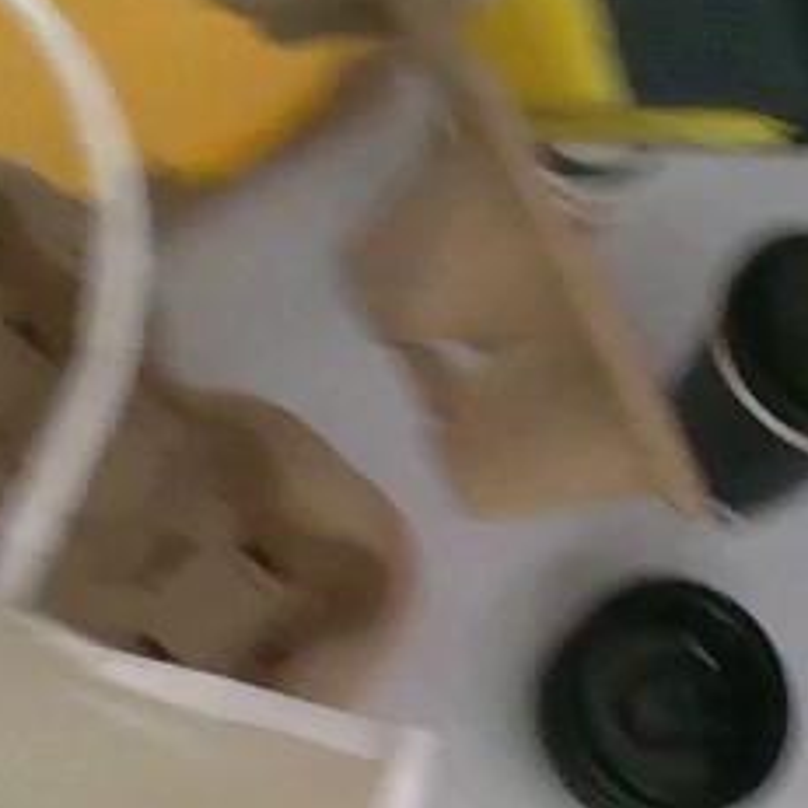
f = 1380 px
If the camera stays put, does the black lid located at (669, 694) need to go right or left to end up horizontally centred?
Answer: Left.
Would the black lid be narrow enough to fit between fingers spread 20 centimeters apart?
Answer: Yes.
